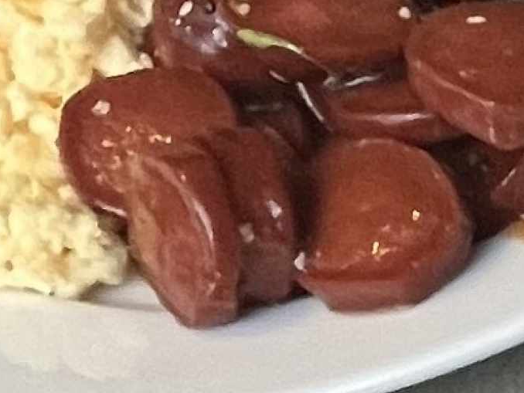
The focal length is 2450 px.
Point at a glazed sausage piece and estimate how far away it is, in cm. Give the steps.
Pixel: (280, 12)
Opposite edges: (153, 18), (414, 18)
Span in the image = 414 − 153 = 261 px
Real span ≈ 4.8 cm
Depth = focal length × real span ÷ span in the image = 2450 × 4.8 ÷ 261 = 45.1 cm
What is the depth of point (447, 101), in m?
0.42
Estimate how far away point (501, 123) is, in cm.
41.8
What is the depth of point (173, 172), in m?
0.42
